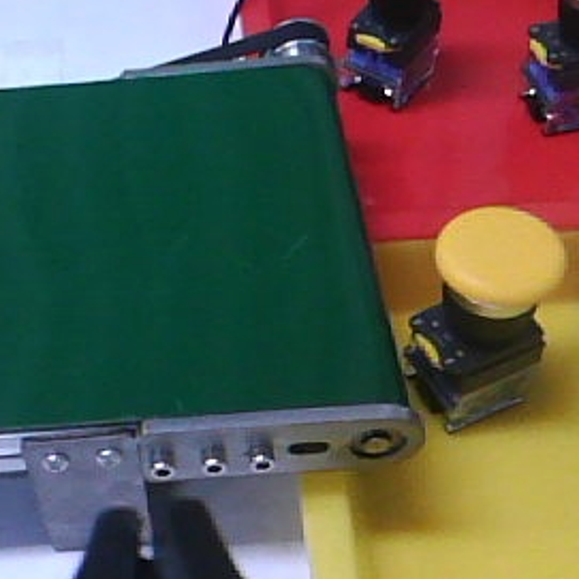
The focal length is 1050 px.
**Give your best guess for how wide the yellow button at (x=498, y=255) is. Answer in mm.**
35 mm.

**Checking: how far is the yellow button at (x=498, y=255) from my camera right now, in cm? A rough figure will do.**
31 cm.

